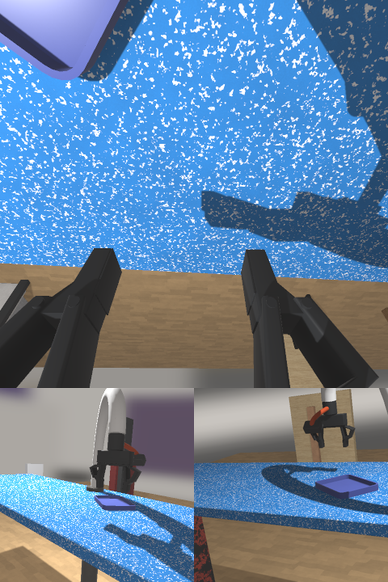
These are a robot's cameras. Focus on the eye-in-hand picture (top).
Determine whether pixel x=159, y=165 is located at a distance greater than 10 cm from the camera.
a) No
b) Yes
b
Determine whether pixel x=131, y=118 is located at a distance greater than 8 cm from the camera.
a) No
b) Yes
b
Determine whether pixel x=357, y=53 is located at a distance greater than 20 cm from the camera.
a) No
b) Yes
a
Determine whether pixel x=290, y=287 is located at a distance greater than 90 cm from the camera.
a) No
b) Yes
b
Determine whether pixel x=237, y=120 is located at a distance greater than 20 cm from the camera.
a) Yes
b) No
b
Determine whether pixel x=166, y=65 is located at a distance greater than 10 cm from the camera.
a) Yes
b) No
a
